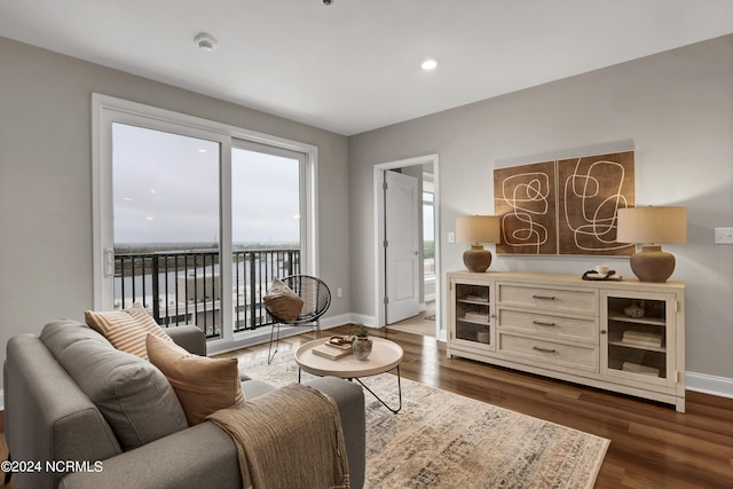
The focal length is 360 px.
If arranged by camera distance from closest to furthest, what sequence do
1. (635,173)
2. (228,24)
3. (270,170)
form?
(228,24)
(635,173)
(270,170)

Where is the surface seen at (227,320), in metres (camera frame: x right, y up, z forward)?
(-1.46, -0.79, 3.82)

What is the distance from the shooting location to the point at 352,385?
142cm

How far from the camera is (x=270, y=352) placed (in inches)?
148

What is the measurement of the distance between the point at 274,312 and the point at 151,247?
126cm

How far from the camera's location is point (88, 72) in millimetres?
2900

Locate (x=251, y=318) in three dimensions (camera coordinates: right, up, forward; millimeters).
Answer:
(-1387, -897, 4395)

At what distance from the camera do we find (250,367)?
3342 millimetres

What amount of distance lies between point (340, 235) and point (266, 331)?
1.57 metres

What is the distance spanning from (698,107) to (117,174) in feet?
15.2

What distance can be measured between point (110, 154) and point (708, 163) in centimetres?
467

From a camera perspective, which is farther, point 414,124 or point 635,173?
point 414,124

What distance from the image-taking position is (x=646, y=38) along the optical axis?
8.62 feet

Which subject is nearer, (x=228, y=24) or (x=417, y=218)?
(x=228, y=24)

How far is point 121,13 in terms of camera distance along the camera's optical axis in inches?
90.2

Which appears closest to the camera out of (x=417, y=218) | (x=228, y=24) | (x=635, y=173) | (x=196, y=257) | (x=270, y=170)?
(x=228, y=24)

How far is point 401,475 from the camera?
181cm

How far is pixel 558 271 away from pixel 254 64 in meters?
3.20

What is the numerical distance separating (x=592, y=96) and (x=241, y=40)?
2915 mm

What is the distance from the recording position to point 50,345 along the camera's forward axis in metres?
1.50

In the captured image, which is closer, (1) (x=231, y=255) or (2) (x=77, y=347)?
(2) (x=77, y=347)

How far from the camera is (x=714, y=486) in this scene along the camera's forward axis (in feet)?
5.65

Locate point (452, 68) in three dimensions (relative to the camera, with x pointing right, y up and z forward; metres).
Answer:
(0.73, 1.48, 3.06)
